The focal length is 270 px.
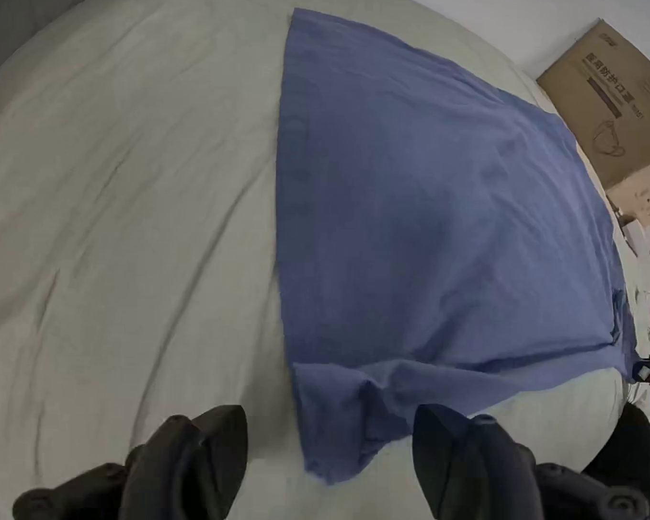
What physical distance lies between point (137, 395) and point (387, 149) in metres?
0.222

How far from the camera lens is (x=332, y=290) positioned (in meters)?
0.137

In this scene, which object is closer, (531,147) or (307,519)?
(307,519)

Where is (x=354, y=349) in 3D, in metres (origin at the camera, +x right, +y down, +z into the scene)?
(0.014, 0.044, 0.128)

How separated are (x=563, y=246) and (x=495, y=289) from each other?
0.188 m

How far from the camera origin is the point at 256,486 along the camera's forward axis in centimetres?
9.1

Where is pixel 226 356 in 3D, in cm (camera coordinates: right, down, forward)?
(-4.5, 4.2, 11.2)

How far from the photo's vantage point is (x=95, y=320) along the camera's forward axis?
98mm

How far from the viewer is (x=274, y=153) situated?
164 mm

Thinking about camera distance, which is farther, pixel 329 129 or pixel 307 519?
pixel 329 129

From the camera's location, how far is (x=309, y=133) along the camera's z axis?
0.589ft

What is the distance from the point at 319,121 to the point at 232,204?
9.7 centimetres

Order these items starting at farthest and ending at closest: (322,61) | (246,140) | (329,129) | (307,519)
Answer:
(322,61) → (329,129) → (246,140) → (307,519)

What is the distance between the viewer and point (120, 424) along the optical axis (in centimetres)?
8.4

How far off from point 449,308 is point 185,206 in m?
0.162

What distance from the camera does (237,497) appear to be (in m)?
0.087

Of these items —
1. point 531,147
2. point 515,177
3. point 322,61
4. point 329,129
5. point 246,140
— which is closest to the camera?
point 246,140

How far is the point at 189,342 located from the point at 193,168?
0.098 m

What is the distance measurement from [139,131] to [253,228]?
0.112m

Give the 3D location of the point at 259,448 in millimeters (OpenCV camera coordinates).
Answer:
(-30, 83, 100)

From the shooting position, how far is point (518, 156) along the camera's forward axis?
293 millimetres

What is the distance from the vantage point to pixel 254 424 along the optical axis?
103 millimetres

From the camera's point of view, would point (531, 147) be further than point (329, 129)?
Yes
